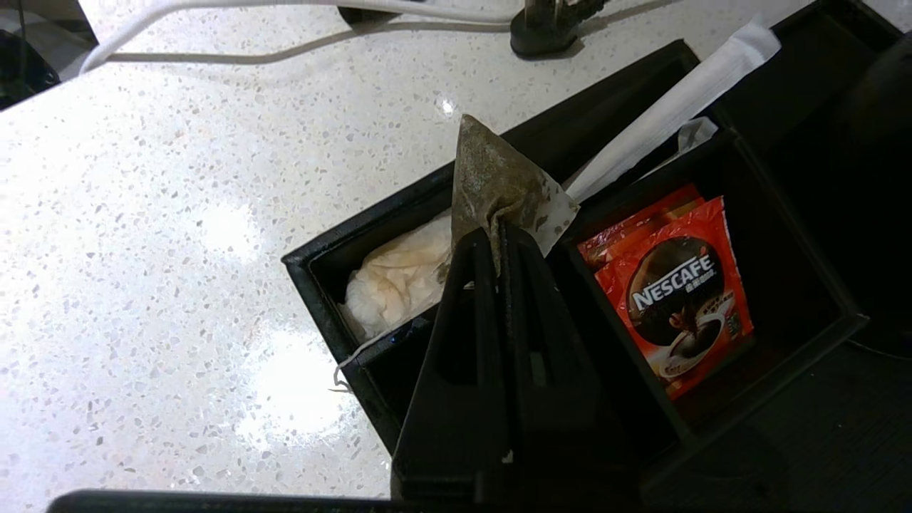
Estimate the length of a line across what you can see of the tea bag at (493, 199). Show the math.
Physical size ≈ 2.7 cm
Edges: (469, 232), (526, 157)
Size in the image = √((526 - 469)² + (232 - 157)²) = 94 px
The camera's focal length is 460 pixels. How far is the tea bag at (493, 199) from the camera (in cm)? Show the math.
Depth = focal length · physical size / size in the image = 460 · 2.7 / 94 = 13.2 cm
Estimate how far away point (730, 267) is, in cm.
18.8
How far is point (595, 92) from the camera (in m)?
0.160
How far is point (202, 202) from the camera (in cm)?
24.5
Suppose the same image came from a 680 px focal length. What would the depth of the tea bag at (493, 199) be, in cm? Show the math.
Depth = focal length · physical size / size in the image = 680 · 2.7 / 94 = 19.5 cm
